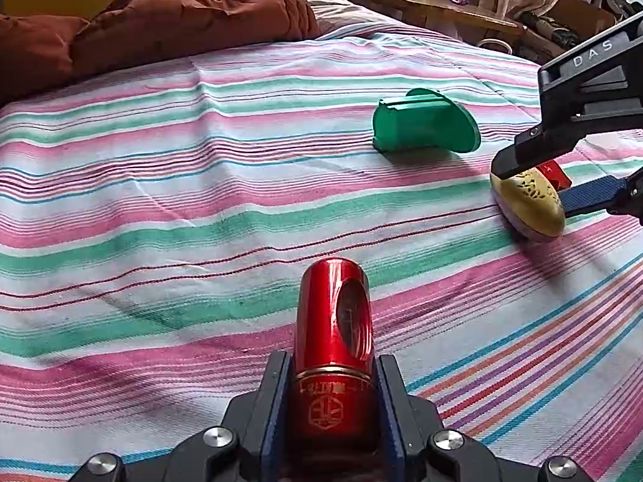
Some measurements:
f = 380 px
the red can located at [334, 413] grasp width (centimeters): 2.3
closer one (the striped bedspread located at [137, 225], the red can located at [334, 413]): red can
